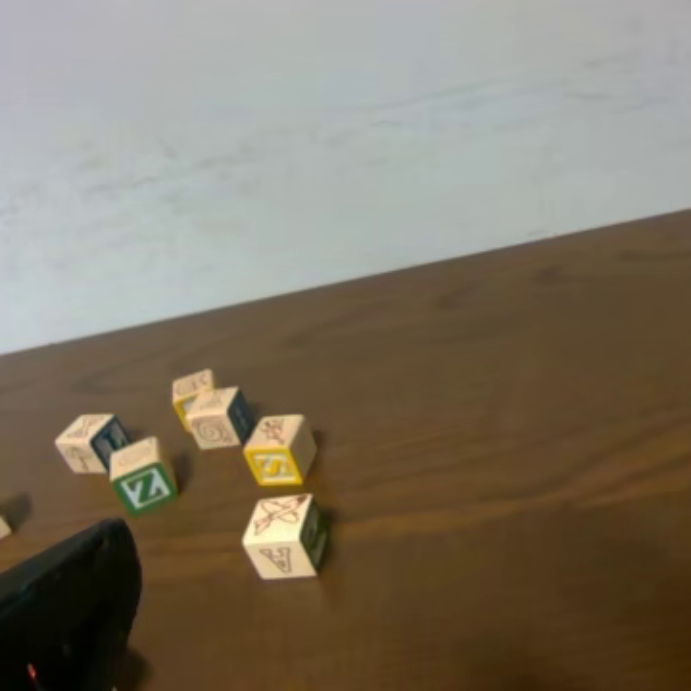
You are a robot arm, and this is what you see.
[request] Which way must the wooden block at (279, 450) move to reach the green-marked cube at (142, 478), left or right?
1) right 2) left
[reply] 2
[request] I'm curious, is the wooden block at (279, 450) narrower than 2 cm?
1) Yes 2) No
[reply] 2
